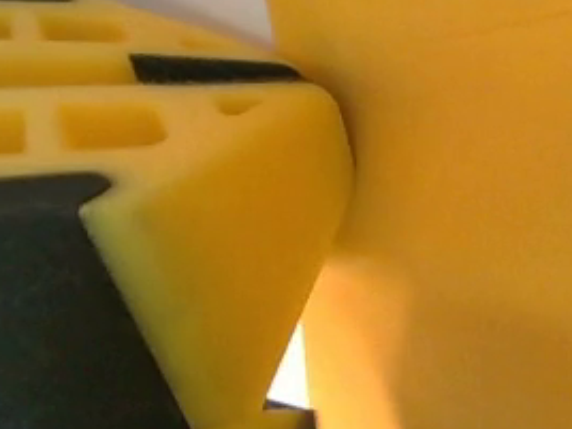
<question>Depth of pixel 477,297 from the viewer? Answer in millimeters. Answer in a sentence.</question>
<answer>The depth of pixel 477,297 is 95 mm.</answer>
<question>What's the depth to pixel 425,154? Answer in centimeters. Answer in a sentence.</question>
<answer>In camera coordinates, pixel 425,154 has a depth of 9.6 cm.</answer>
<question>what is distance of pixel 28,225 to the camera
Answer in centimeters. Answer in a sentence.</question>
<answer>Pixel 28,225 is at a depth of 6.9 cm.</answer>
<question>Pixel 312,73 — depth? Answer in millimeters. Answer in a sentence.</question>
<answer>Pixel 312,73 has a depth from the camera of 107 mm.</answer>
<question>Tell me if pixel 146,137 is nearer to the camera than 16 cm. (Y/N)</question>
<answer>Y</answer>
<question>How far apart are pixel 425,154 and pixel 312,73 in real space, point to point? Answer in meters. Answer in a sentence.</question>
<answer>The distance of pixel 425,154 from pixel 312,73 is about 0.020 m.</answer>
